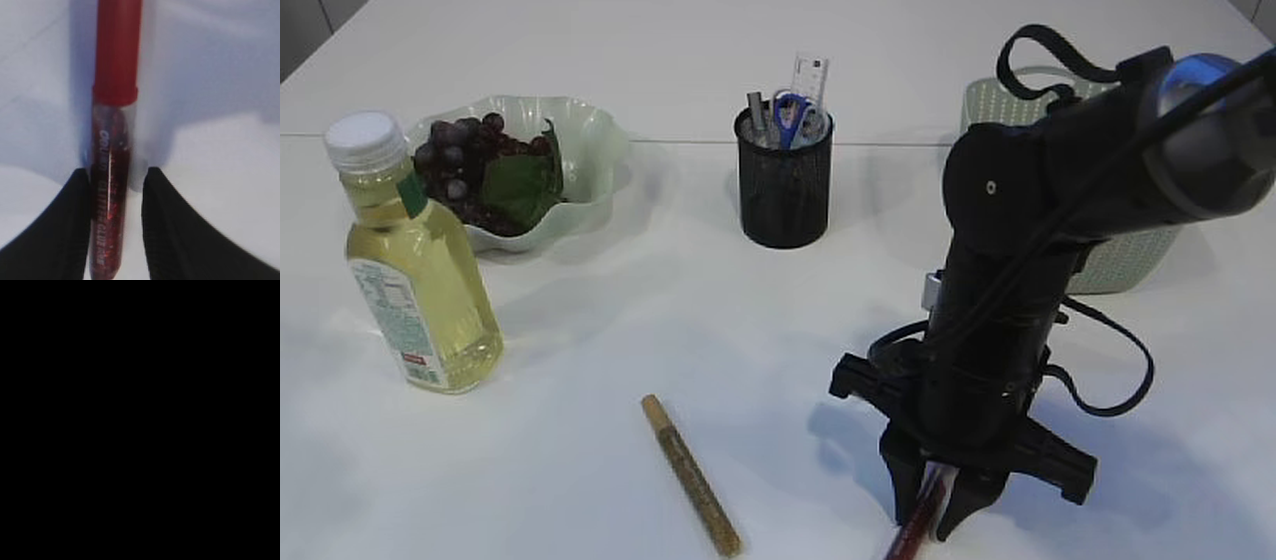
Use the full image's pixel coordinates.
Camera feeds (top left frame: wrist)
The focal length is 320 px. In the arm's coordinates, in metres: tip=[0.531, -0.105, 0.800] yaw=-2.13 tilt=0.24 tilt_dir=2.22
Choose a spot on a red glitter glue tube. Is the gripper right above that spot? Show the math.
Red glitter glue tube: pixel (113, 129)
Where the gripper would land: (114, 177)
Gap right in the image ~ 0.000 m
Gap up in the image ~ 0.027 m
Image right, in the arm's axes = (cos(yaw), sin(yaw)) = (cos(-2.13), sin(-2.13)) = (-0.531, -0.848)
Image up, in the arm's axes = (-sin(yaw), cos(yaw)) = (0.848, -0.531)
Move = gap right * image right + gap up * image up = 0.000 * (-0.531, -0.848) + 0.027 * (0.848, -0.531) = (0.023, -0.014) m
Goal = tip + move = (0.531, -0.105) + (0.023, -0.014) = (0.554, -0.119) m
Distance to move = sqrt(0.023**2 + (-0.014)**2) = 0.027 m
Lined up (within 0.02 m)? 0.027 >= 0.02, so no
